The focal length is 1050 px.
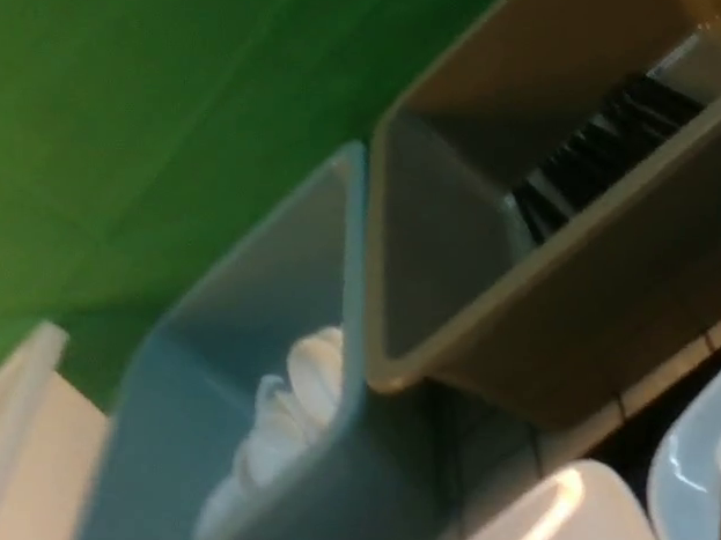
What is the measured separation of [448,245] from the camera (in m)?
0.563

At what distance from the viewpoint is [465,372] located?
43.1cm

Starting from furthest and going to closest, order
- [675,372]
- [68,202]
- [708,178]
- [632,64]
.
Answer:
1. [68,202]
2. [632,64]
3. [675,372]
4. [708,178]

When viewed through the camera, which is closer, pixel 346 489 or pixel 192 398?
pixel 346 489

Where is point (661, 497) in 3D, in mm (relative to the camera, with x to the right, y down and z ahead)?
(100, 76, 341)

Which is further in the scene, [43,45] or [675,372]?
[43,45]

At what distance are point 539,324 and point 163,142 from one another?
0.343 metres

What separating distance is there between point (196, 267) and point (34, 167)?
4.68 inches

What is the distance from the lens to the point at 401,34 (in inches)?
25.39

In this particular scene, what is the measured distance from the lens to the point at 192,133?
0.681m

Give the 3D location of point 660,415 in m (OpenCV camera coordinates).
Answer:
(0.119, 0.058, 0.407)

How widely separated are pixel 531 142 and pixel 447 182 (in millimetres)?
72

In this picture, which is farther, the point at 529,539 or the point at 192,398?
the point at 192,398

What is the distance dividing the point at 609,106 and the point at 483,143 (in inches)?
3.27

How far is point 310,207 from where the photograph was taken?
0.690 m

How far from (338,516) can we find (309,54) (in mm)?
301

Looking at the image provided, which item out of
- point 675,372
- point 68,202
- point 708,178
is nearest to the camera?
point 708,178

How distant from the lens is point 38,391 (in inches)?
26.86

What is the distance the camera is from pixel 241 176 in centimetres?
69.8

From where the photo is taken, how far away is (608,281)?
412 millimetres

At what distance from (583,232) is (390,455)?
14.7 cm

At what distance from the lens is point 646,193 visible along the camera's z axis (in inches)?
14.89

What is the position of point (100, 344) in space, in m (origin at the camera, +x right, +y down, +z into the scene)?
(-0.181, 0.052, 0.769)
